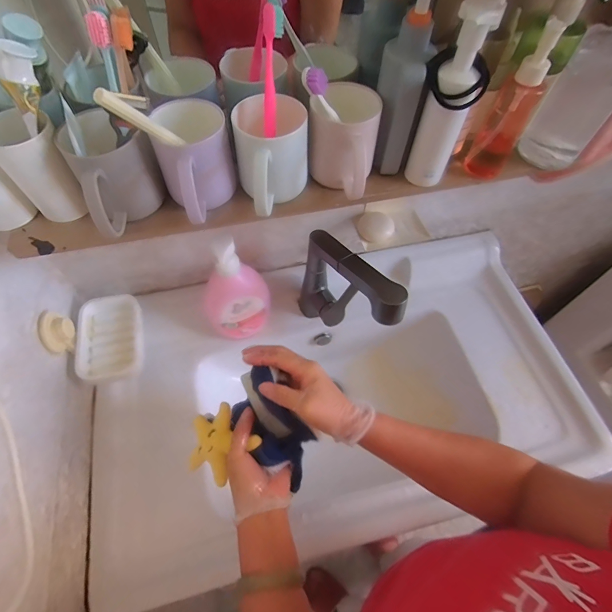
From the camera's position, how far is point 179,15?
816 millimetres

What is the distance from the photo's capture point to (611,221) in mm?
943

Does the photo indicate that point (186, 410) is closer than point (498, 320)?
Yes

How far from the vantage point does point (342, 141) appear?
1.266 feet

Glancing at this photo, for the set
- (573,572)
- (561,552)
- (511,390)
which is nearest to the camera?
(573,572)

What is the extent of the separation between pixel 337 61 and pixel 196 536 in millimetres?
687

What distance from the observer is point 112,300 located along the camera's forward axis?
1.924 feet

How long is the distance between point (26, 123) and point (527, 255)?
0.991 metres

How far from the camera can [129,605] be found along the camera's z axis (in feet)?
1.495

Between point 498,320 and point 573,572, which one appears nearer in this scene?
point 573,572

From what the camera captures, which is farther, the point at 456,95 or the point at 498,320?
the point at 498,320

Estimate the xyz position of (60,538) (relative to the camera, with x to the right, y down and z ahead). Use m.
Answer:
(-0.299, 0.284, 0.433)

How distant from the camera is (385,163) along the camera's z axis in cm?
44.6

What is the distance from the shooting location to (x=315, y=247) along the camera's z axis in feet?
1.779

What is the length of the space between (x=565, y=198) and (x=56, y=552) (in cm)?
103.4

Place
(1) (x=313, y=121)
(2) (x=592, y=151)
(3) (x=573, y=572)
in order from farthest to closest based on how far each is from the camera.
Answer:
(2) (x=592, y=151) > (1) (x=313, y=121) > (3) (x=573, y=572)

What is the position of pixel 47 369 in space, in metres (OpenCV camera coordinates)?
(-0.346, 0.085, 0.476)

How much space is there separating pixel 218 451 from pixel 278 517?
0.101 m

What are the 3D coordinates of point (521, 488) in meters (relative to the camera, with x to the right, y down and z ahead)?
(0.206, 0.175, 0.340)

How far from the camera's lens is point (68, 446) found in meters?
0.490

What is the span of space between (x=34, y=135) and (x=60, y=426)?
0.363 metres

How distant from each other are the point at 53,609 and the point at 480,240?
873 mm

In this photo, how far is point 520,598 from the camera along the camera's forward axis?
0.766ft
